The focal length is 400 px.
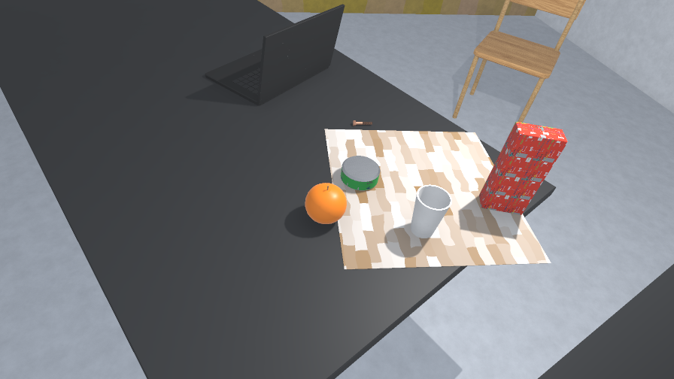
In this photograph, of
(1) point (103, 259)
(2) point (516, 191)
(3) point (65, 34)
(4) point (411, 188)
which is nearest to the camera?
(1) point (103, 259)

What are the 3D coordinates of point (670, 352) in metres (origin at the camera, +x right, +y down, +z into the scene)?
(0.391, 0.191, 0.467)

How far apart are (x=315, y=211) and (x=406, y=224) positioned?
19.6 cm

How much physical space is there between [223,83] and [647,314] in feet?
3.539

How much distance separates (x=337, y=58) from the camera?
1.309m

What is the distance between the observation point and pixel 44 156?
0.848 m

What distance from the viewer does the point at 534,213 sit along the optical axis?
2.053 m

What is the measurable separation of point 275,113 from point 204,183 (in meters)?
0.301

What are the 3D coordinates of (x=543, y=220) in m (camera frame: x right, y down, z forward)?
(1.046, 0.158, 2.021)

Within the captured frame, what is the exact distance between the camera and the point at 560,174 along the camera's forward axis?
231.2 cm

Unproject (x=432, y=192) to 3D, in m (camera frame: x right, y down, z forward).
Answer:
(0.186, 0.005, 0.773)

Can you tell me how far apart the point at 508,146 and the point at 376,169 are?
268mm

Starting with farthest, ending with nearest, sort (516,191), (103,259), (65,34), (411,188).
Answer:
1. (65,34)
2. (411,188)
3. (516,191)
4. (103,259)

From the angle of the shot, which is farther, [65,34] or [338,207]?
[65,34]

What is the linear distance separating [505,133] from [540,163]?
1.941m

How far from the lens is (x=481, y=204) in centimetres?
87.0

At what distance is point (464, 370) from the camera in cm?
143.0

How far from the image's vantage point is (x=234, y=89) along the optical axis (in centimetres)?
108.9

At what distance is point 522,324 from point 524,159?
42.54 inches

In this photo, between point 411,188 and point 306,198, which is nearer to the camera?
point 306,198

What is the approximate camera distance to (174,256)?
2.310 ft

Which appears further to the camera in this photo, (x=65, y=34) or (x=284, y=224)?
(x=65, y=34)

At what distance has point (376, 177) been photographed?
0.860 metres
